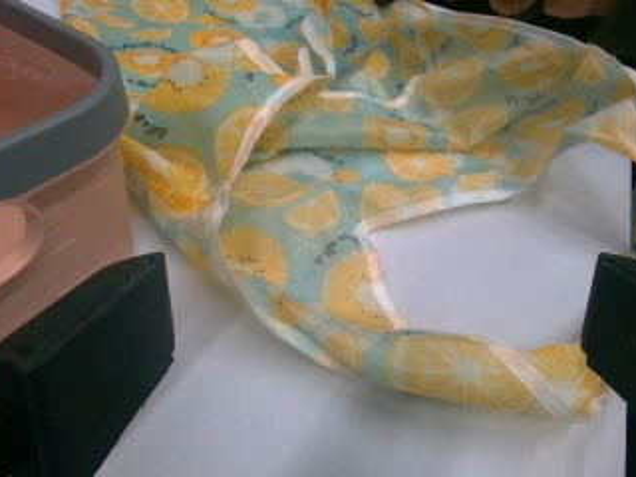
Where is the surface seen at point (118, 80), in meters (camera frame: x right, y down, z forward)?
(-0.062, -0.049, 0.136)

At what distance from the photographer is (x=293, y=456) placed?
152 mm

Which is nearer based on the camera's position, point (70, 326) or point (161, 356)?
point (70, 326)

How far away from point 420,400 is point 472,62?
23.5 centimetres

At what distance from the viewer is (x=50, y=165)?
0.12 metres

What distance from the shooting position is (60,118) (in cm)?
11.9

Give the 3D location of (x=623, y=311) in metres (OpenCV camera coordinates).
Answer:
(0.051, 0.012, 0.070)

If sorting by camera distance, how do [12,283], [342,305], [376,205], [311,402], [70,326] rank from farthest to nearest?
[376,205] → [342,305] → [311,402] → [12,283] → [70,326]

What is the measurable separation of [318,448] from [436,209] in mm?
150

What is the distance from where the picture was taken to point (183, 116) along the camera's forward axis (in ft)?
0.70

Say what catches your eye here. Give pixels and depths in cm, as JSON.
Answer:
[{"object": "bag", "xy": [384, 158], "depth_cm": 27.6}, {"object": "bin", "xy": [36, 150], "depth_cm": 11.5}]

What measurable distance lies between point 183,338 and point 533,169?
0.782 ft

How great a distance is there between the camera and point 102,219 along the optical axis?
0.16 m

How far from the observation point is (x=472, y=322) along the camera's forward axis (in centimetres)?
20.2

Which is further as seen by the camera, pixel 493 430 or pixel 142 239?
pixel 142 239

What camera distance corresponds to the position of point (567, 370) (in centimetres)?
16.8

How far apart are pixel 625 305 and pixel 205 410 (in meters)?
0.14

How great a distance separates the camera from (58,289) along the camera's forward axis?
6.07 inches
